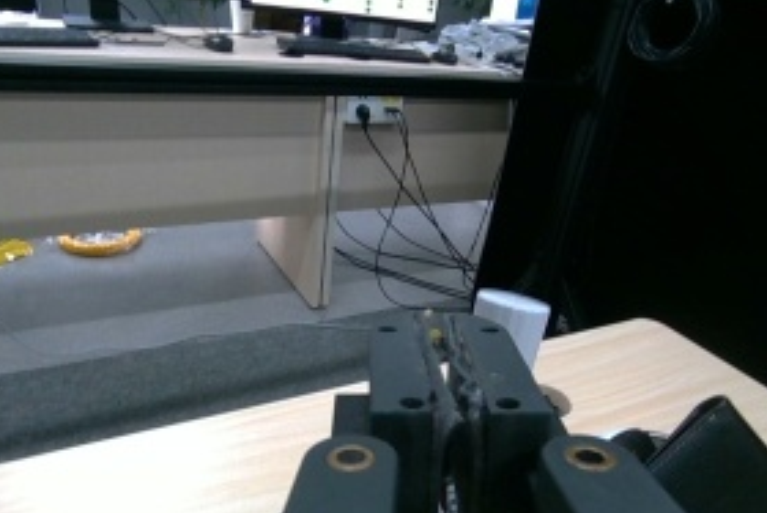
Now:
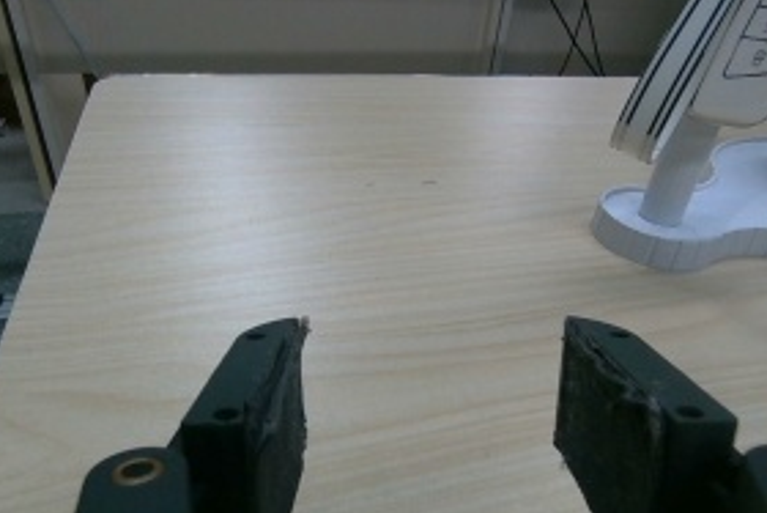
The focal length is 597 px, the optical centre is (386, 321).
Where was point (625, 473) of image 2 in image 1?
on the gripper
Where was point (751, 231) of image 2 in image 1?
out of view
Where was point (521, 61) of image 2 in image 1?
[355, 200]
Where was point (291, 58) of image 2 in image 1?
[118, 217]
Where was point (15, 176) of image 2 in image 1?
out of view
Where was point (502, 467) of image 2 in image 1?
out of view
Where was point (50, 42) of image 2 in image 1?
out of view
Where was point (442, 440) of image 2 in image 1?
out of view
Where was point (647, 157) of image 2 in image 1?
out of view
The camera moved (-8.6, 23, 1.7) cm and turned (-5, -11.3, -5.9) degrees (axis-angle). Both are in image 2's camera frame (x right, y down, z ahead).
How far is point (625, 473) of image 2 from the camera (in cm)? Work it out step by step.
Match in image 1: it moves with the camera, so can't triangulate
Depth by eye ≈ 8.0 cm
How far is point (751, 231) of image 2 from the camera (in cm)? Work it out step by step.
Match in image 1: out of view, so can't triangulate
Depth by eye ≈ 28.0 cm
